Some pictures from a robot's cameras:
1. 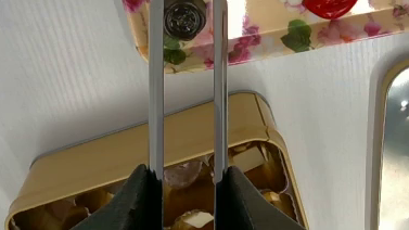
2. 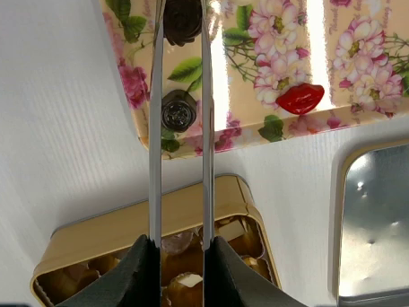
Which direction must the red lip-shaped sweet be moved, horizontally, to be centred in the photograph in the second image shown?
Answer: left
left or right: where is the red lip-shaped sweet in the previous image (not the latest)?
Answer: right
